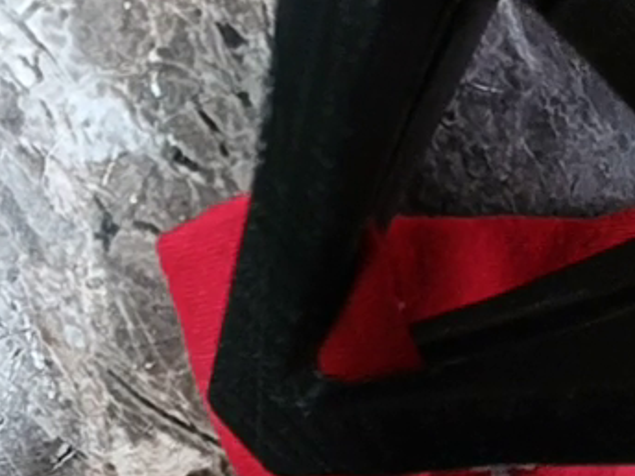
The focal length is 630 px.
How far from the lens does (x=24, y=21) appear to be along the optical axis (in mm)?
84

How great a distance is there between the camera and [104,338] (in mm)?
89

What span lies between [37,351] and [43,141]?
31 millimetres

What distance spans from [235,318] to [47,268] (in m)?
0.04

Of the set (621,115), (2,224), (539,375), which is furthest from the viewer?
(621,115)

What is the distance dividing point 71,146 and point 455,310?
0.191 feet

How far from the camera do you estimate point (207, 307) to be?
0.288 feet

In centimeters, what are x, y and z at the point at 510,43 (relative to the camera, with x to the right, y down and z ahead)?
(3.4, -3.4, 10.5)

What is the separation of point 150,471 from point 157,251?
0.03 meters

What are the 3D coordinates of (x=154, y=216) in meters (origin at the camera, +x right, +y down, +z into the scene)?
(-0.024, -0.003, 0.090)

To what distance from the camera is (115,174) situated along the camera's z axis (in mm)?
89

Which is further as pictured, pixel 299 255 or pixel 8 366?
pixel 8 366

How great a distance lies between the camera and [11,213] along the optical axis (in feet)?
0.28

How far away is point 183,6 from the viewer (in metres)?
0.09

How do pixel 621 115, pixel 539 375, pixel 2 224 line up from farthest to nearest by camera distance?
pixel 621 115 → pixel 2 224 → pixel 539 375

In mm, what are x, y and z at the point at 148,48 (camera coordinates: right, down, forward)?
(-25, -28, 89)

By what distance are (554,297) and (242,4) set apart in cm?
6.3

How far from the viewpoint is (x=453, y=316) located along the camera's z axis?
7.5 centimetres

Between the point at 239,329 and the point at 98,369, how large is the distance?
33mm

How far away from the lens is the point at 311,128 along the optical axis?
1.93 inches

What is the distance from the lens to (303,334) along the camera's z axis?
0.06 metres

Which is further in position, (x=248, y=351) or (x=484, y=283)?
(x=484, y=283)

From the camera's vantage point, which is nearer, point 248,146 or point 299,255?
point 299,255
